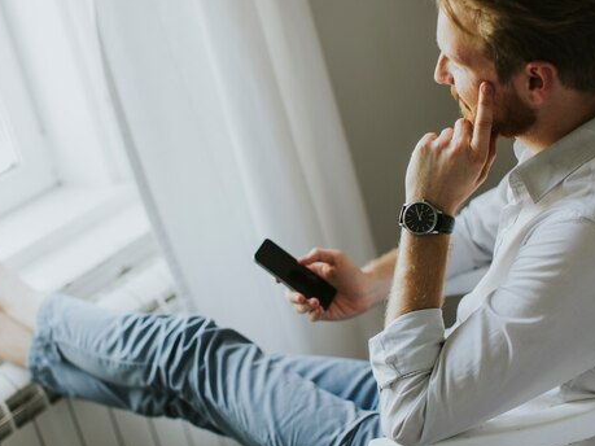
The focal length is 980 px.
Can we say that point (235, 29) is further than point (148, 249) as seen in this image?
No

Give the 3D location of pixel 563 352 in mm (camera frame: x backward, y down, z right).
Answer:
(-1069, 139, 287)

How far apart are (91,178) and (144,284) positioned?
0.40 metres

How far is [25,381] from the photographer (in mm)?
1660

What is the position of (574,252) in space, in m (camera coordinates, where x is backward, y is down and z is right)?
(-1.05, 0.03, 0.29)

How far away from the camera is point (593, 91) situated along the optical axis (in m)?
1.16

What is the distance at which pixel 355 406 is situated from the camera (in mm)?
1425

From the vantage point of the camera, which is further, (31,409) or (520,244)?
(31,409)

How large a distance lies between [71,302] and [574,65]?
0.95 m

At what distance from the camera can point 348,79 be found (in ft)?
6.55

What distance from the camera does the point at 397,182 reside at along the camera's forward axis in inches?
81.2

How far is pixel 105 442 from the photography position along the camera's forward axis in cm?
173

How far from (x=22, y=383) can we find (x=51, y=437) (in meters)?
0.11

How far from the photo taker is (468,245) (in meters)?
1.55

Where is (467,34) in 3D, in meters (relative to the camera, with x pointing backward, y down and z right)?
(-1.15, -0.22, 0.20)

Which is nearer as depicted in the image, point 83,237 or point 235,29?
point 235,29

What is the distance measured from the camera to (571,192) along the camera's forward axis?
3.70 ft

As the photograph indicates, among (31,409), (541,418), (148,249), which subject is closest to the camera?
(541,418)

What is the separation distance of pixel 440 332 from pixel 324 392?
13.0 inches

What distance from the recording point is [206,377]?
4.88 ft

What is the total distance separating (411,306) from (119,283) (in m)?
0.89

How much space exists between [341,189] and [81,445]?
0.66 meters

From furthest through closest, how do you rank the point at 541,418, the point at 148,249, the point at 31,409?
1. the point at 148,249
2. the point at 31,409
3. the point at 541,418
